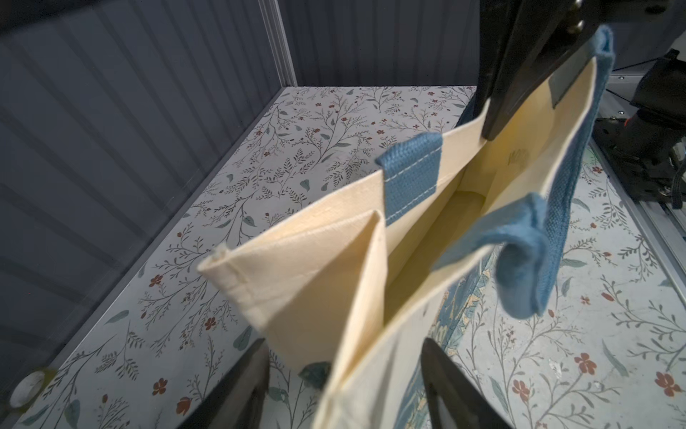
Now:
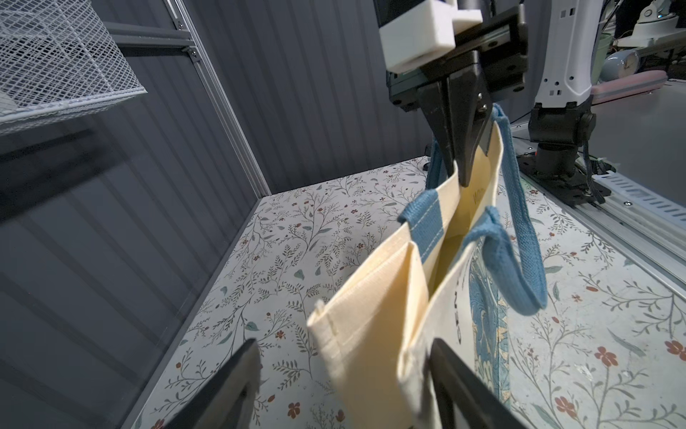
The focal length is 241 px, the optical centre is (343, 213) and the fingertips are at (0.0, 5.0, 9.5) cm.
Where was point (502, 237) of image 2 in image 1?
[538, 252]
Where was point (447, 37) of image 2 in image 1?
out of view
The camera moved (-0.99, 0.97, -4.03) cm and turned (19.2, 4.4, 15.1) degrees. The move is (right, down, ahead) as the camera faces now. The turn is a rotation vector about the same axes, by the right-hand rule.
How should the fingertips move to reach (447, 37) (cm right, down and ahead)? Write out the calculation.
Match in image 1: out of view, so can't triangulate
Depth ~ 12.2 cm
Right of the camera ~ 5.3 cm
Down from the camera ~ -8.3 cm
From the fingertips = (right, down, depth) - fingertips = (5.3, -8.3, 12.2) - (0.0, 5.0, 9.5) = (5.3, -13.3, 2.7) cm
Between the fingers? no
